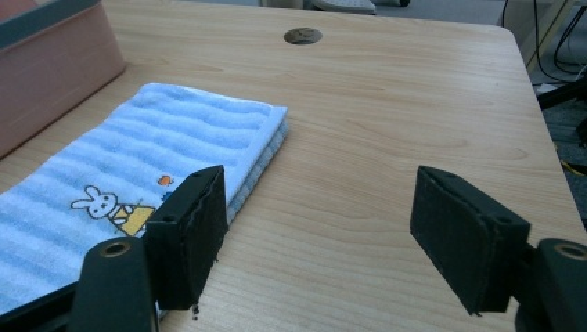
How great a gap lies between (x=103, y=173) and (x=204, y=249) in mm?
174

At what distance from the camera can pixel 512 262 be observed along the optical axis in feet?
0.215

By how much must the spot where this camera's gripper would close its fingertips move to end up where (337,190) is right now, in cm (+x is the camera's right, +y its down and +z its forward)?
(2.2, 1.1, 10.0)

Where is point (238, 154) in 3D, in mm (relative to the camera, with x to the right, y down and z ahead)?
(-39, -8, 218)

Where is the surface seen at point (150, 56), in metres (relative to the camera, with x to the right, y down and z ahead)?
(-0.174, -0.134, 0.366)

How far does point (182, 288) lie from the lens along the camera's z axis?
6.9 centimetres

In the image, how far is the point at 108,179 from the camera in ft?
0.687

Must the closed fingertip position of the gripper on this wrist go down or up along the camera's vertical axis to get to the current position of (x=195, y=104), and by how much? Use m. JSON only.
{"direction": "up", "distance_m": 0.060}

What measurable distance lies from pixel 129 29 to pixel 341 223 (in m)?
0.421

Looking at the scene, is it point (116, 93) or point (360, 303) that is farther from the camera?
point (116, 93)

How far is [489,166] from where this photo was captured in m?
0.220

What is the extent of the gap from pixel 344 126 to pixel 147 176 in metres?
0.159

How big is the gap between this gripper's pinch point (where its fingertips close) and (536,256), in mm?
66

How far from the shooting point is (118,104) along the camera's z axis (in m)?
0.298

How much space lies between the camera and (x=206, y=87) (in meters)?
0.311

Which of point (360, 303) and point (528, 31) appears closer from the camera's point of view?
point (360, 303)

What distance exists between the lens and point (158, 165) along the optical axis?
21.9 centimetres

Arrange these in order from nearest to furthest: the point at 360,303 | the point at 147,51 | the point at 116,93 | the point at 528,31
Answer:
the point at 360,303 < the point at 116,93 < the point at 147,51 < the point at 528,31

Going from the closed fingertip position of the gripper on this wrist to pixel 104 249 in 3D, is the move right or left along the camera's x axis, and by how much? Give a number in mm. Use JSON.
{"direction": "left", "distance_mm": 49}

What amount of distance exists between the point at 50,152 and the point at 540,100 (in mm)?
1299

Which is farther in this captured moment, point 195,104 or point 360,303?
point 195,104

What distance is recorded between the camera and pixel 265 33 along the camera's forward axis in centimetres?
39.3

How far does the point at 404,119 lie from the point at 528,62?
4.450ft

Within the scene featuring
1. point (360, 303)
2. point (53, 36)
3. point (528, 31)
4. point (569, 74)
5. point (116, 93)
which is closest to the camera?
point (360, 303)

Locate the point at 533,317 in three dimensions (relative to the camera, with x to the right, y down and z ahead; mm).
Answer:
(50, 32, 62)

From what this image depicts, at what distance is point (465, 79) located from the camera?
29.9 cm
